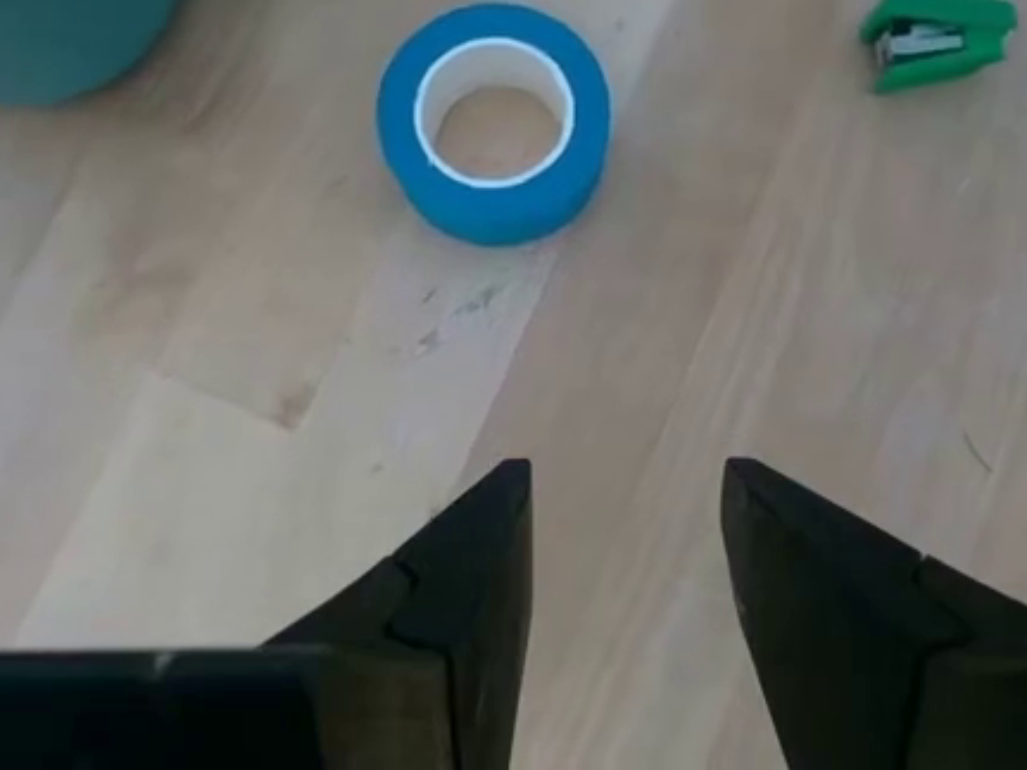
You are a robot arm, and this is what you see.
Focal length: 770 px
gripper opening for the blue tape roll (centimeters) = 6.1
